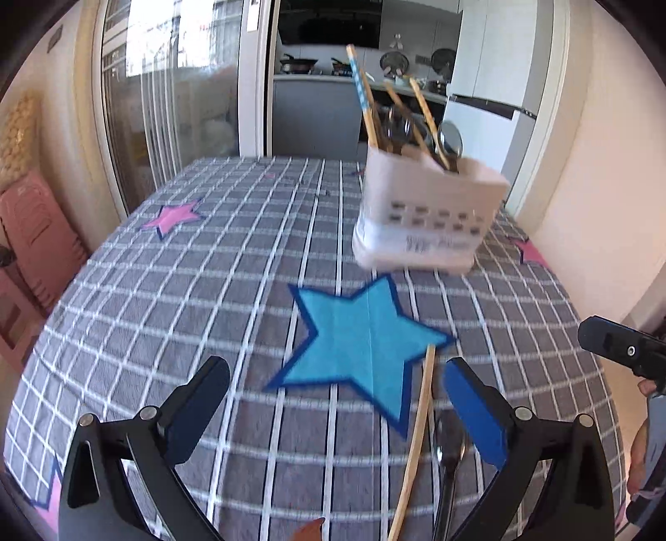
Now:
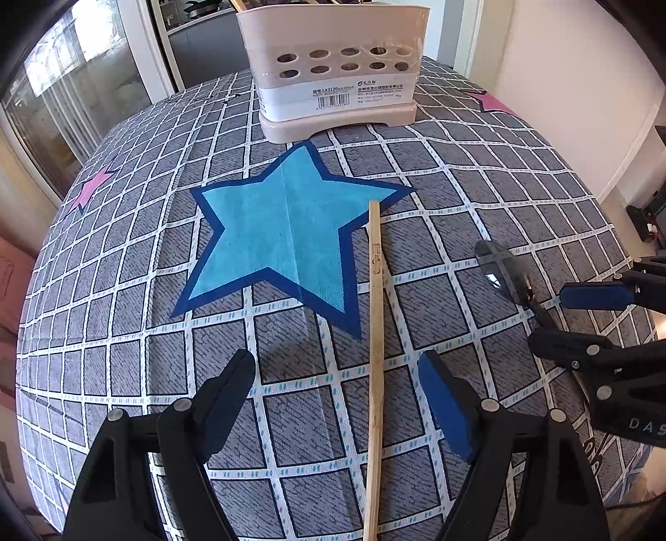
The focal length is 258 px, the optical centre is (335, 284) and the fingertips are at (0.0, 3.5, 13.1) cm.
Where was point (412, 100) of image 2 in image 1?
[472, 254]
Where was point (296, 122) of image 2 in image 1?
[385, 256]
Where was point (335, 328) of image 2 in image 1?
[391, 430]
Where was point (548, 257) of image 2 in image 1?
[540, 399]
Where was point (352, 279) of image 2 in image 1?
[408, 401]
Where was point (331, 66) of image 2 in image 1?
[426, 221]
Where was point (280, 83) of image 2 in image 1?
[385, 222]
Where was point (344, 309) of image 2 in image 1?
[399, 420]
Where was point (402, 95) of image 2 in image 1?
[467, 252]
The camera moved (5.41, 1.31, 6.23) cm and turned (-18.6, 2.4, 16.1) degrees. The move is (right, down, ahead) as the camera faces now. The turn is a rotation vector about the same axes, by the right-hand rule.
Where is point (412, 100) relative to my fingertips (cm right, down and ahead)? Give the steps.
In image 1: (472, 254)
Lens distortion: noticeable, but triangulation still works here
Without the rotation = (472, 254) rotated by (18.6, -2.4, -16.1) degrees = (447, 124)
Shift in x = 447 - 412 = 35 px
Pixels from centre = 447 - 335 = 112 px
Depth = (focal length * move right - pixels from centre * move ahead) / shift = (258 * 5.41 - 112 * 6.23) / 35 = (1395.78 - 697.76) / 35 = 698.02 / 35 = 19.9 cm
Right of the camera: about 7.6 cm
Down from the camera: about -18.3 cm
Offset = (right, down, depth) - fingertips = (7.6, -18.3, 19.9) - (0.0, 3.5, 13.1) = (7.6, -21.8, 6.8) cm
Would closing now pinch that exact spot? no
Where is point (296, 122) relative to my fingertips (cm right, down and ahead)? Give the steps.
In image 1: (385, 256)
Lens distortion: too large to triangulate
Depth by eye: about 18.9 cm
Right of the camera: about -3.5 cm
Down from the camera: about -14.1 cm
Offset = (right, down, depth) - fingertips = (-3.5, -14.1, 18.9) - (0.0, 3.5, 13.1) = (-3.5, -17.6, 5.8) cm
Would closing now pinch that exact spot? no
